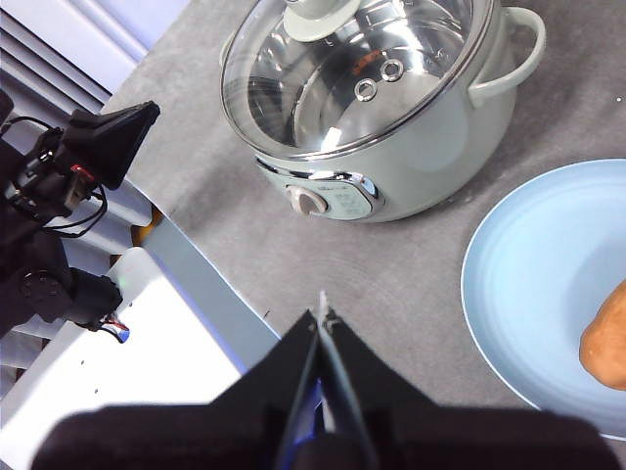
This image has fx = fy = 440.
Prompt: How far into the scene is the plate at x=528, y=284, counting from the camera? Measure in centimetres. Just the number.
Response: 34.5

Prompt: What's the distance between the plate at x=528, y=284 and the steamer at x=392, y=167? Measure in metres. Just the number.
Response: 0.140

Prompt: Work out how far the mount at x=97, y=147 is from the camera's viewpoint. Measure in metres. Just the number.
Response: 0.385

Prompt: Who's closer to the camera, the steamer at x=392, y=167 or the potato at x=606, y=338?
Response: potato

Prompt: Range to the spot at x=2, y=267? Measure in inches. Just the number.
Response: 16.0

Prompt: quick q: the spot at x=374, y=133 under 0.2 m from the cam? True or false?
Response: False.

